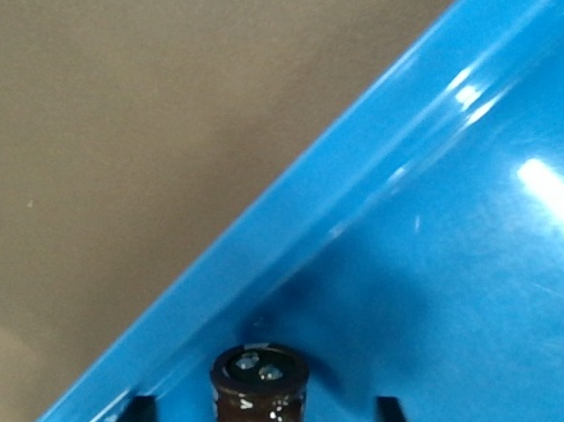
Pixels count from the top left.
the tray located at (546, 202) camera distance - 0.133 m
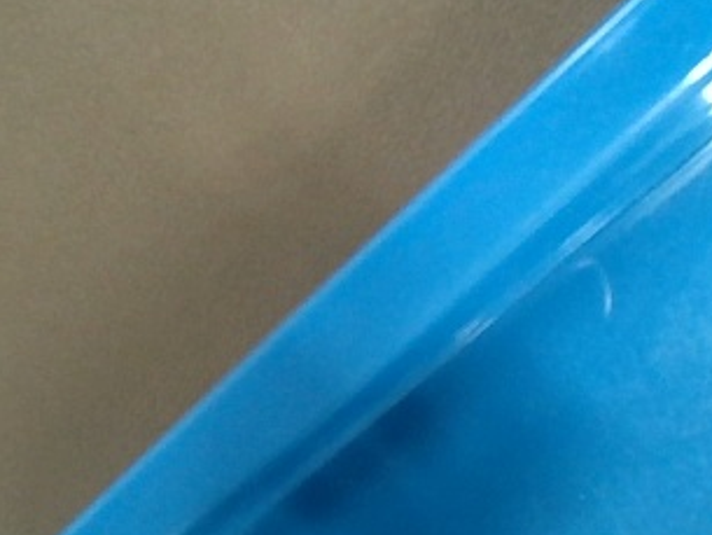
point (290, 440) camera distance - 0.127 m
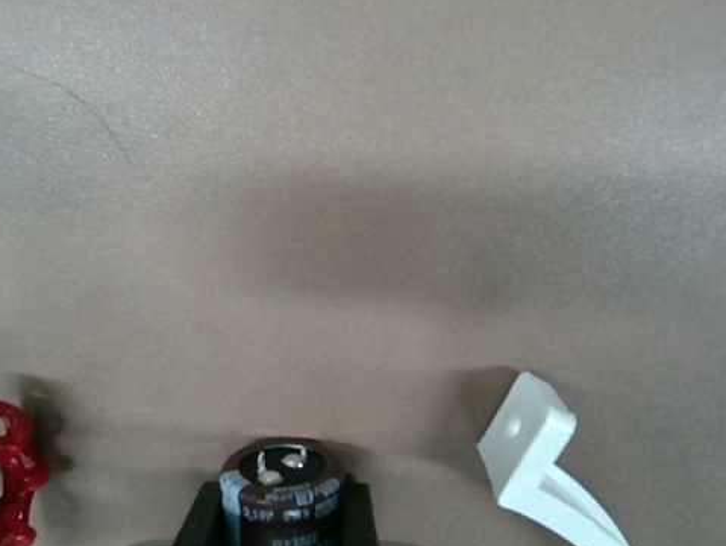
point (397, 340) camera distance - 0.151 m
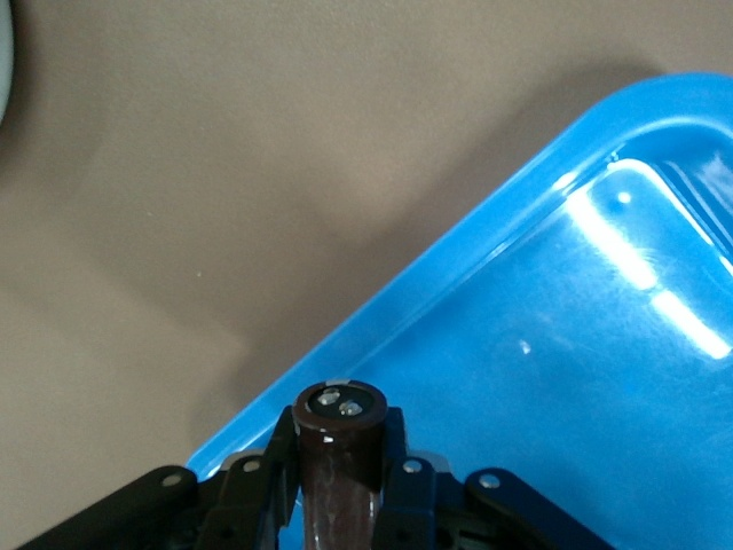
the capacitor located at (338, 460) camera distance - 0.129 m
